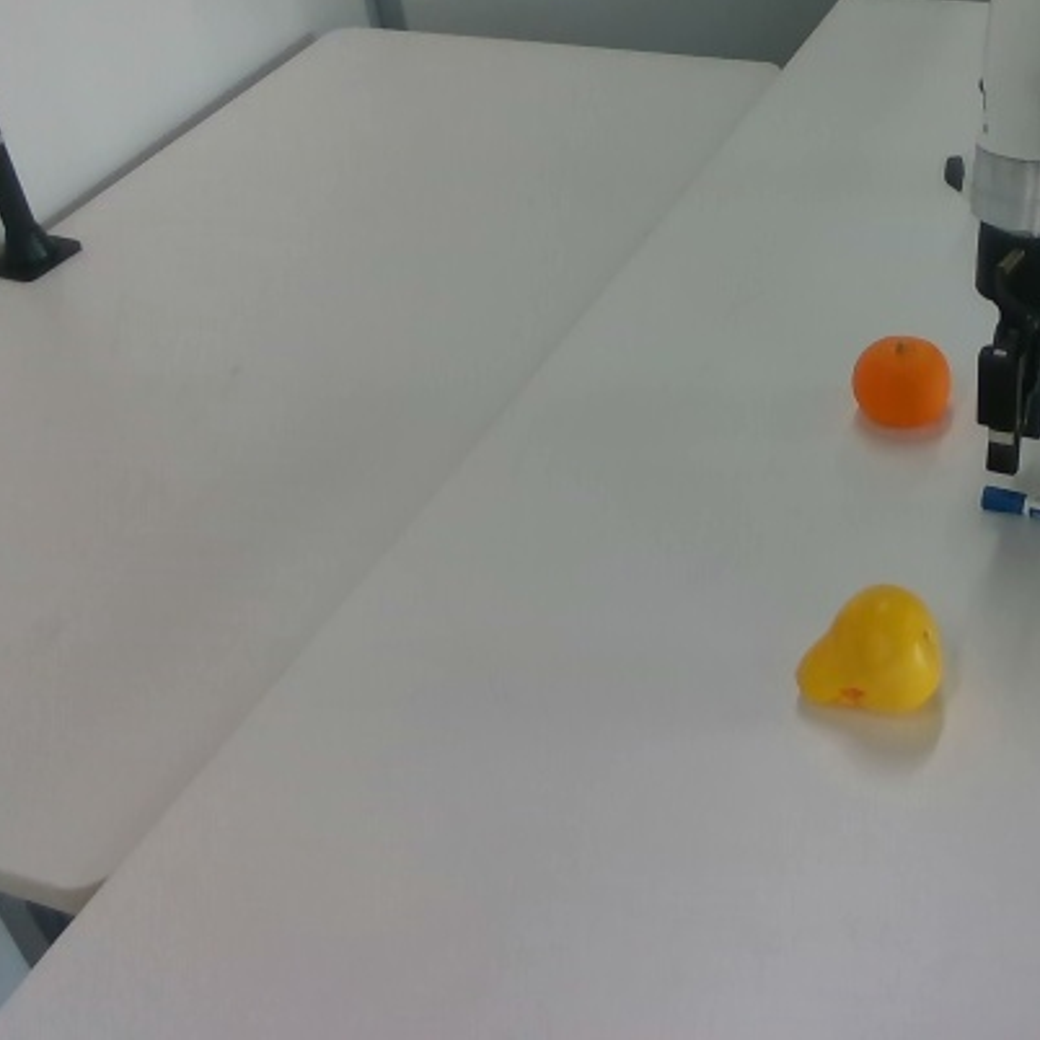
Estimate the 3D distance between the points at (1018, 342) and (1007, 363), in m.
0.029
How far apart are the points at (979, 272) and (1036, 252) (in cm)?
5.0
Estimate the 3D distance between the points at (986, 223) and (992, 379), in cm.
10.7
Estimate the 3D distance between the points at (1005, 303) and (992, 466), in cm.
11.7
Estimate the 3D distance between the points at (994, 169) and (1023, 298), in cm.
8.7
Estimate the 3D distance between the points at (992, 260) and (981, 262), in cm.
1.4
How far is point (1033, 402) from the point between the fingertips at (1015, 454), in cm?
4.1
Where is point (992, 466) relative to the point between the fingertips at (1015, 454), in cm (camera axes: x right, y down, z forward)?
-2.2, 0.8, -3.6
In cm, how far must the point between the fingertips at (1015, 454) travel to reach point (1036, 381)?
8.0
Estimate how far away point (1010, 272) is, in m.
1.022
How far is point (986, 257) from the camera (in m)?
1.034
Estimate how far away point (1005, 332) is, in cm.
103.9
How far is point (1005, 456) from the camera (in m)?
1.070
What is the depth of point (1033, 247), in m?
1.009
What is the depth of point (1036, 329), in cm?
104.7
